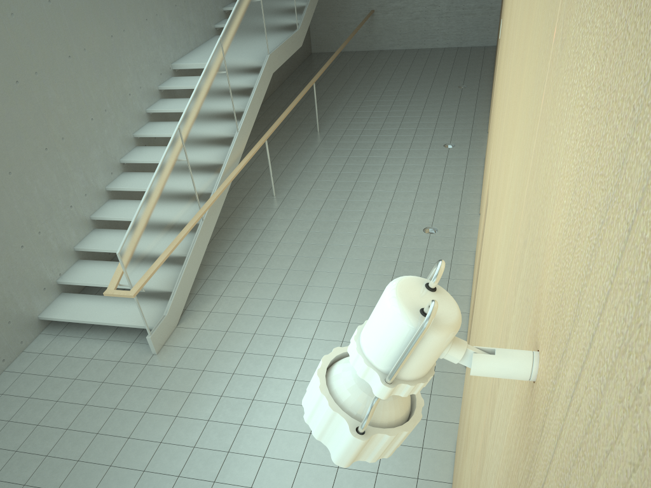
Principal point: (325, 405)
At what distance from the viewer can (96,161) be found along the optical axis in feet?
22.1

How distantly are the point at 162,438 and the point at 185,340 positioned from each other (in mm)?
1411

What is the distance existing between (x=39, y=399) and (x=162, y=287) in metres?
1.66

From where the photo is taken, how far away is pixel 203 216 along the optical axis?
6.35 m

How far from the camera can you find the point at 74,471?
463 cm

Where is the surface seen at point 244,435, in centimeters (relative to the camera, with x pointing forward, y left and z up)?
(476, 71, -26)

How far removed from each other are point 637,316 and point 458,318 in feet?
0.80

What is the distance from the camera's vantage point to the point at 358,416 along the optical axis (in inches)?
20.2

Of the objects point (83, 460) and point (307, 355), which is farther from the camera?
point (307, 355)

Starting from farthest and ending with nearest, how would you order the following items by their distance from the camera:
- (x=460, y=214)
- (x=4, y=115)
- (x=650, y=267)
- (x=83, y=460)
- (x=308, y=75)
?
(x=308, y=75) → (x=460, y=214) → (x=4, y=115) → (x=83, y=460) → (x=650, y=267)

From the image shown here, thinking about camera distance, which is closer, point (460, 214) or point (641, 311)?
point (641, 311)

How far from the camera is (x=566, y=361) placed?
0.35 meters

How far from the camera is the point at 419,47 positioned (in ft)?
44.7

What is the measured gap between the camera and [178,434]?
4.83 meters

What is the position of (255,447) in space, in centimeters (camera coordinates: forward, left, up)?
(465, 60, -36)

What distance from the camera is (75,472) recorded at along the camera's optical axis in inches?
182

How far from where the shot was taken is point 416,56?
1312 centimetres

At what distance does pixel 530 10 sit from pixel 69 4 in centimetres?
693

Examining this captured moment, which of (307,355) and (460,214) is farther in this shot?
(460,214)

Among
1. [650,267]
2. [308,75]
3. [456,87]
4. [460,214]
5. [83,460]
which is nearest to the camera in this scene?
[650,267]

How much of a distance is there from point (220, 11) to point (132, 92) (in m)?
3.40

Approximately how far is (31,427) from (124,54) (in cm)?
515

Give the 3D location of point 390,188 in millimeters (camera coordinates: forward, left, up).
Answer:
(8047, -961, 3238)
